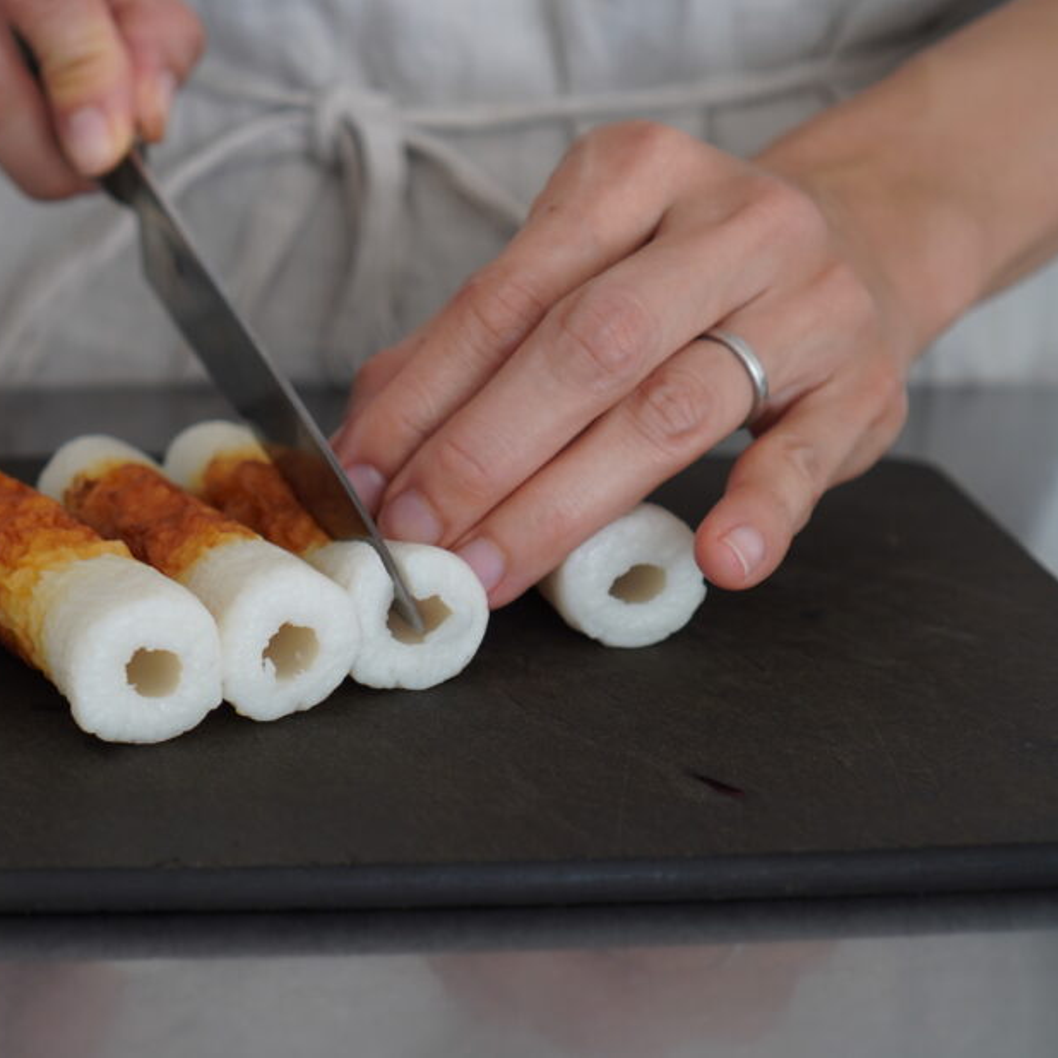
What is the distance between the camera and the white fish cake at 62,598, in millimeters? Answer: 444 mm
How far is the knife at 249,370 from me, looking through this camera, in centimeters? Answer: 51.0 cm
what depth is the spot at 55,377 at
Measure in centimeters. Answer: 68.9 cm
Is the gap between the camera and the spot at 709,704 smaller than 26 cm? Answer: no
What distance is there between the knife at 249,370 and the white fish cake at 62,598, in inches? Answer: 3.3 in
